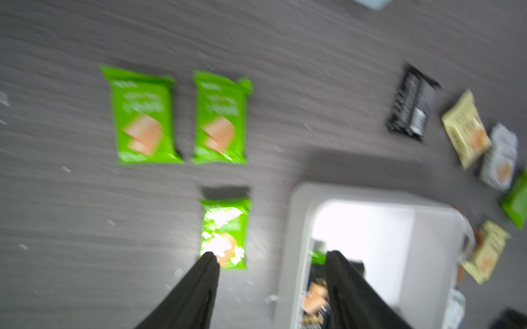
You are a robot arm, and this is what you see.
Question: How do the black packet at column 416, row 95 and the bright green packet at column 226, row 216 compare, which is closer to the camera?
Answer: bright green packet

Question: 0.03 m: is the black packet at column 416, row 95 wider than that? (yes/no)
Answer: Yes.

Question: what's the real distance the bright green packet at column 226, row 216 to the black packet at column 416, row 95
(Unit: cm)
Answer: 26.9

